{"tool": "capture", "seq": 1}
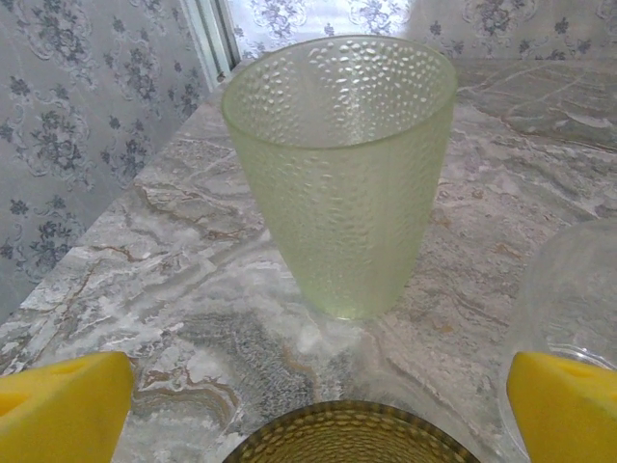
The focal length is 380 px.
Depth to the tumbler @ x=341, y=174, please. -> 10.7 centimeters.
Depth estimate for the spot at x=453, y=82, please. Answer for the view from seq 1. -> 12.3 centimeters.
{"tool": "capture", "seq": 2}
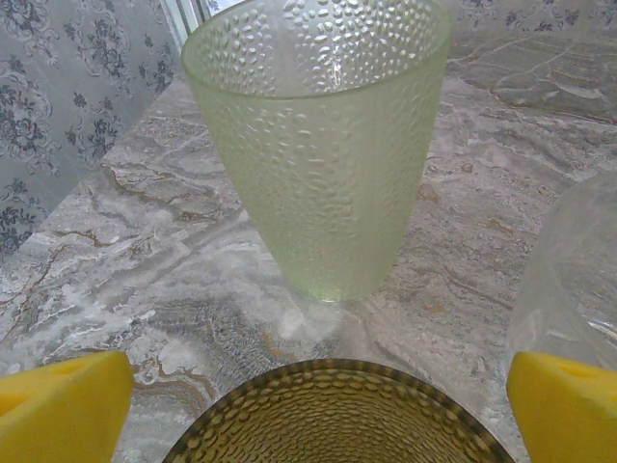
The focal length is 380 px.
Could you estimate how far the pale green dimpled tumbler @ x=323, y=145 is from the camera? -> 9.6 centimeters.
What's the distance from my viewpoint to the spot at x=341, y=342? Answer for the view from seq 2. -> 16.8 centimeters.
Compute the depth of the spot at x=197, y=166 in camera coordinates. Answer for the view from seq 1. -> 30.4 centimeters.
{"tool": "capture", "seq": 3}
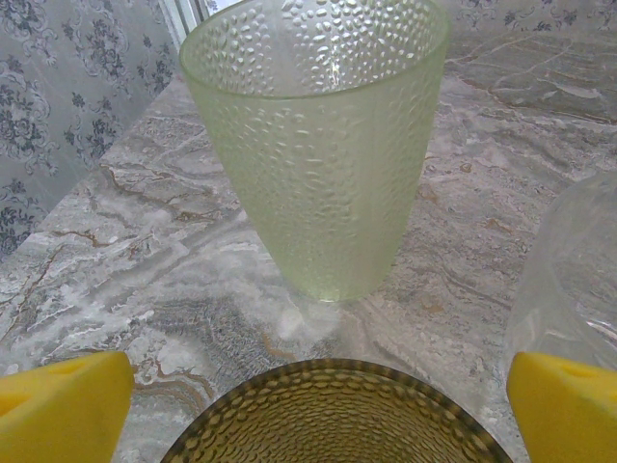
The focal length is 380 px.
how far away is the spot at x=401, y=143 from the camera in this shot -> 10.5 centimeters.
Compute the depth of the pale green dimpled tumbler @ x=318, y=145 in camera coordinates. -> 9.6 centimeters.
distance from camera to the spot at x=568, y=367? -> 7.9 centimeters.
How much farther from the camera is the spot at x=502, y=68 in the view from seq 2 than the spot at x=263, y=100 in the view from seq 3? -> 21.3 centimeters.
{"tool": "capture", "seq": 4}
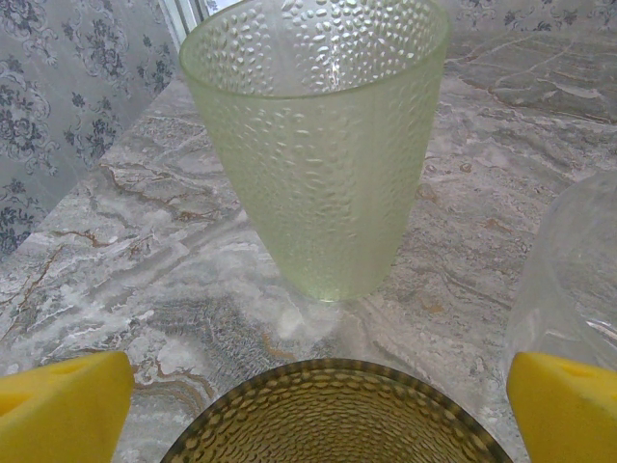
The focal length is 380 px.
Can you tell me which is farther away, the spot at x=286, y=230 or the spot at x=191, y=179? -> The spot at x=191, y=179.
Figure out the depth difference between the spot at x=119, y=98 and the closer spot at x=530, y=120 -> 11.5 centimeters.
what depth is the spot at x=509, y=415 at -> 14.1 centimeters.
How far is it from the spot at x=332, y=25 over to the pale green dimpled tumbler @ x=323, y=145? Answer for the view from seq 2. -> 7.4 centimeters.
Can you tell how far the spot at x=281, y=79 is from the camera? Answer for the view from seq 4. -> 15.0 centimeters.
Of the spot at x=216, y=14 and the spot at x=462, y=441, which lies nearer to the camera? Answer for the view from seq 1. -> The spot at x=462, y=441.
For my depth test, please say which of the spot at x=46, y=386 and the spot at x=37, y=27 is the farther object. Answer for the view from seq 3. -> The spot at x=37, y=27.
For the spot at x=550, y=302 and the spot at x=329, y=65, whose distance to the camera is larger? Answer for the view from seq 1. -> The spot at x=550, y=302.
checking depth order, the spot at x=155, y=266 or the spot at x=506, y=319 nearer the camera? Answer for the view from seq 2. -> The spot at x=506, y=319.
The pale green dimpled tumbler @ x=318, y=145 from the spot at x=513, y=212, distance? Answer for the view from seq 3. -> 15.3 centimeters.
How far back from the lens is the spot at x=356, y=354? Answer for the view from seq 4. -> 16.4 centimeters.
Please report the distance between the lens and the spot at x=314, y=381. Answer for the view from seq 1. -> 17.5 centimeters.
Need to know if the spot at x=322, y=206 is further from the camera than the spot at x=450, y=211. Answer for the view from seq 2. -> No.
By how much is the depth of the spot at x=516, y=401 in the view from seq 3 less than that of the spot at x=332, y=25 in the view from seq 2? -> 5.4 centimeters.
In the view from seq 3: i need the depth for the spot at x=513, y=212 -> 20.4 centimeters.
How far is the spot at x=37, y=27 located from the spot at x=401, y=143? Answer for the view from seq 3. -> 32.1 centimeters.
